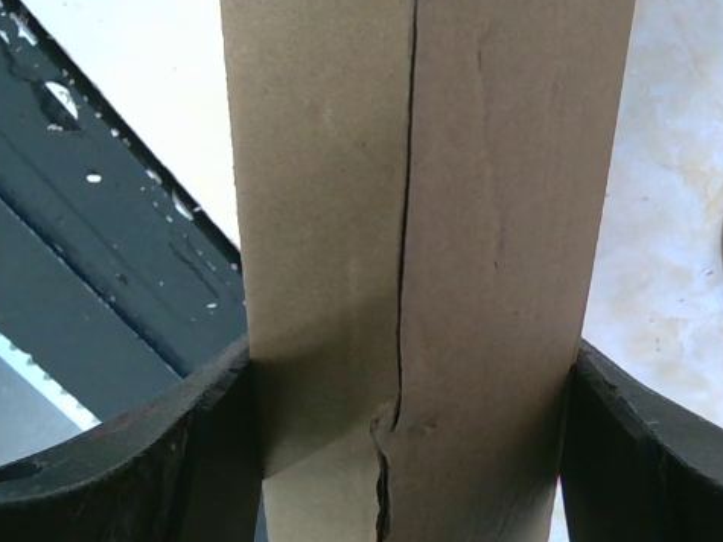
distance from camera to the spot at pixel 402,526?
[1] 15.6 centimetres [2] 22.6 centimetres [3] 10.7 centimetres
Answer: 3
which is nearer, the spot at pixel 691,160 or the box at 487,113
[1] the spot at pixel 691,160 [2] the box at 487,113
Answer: 2
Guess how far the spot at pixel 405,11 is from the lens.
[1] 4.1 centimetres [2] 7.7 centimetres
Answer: 2
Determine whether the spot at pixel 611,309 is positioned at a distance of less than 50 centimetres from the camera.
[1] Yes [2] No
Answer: 1
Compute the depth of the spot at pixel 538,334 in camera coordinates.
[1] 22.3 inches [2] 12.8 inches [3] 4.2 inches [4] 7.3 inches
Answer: 3
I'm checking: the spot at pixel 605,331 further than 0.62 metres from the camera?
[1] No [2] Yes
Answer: 1
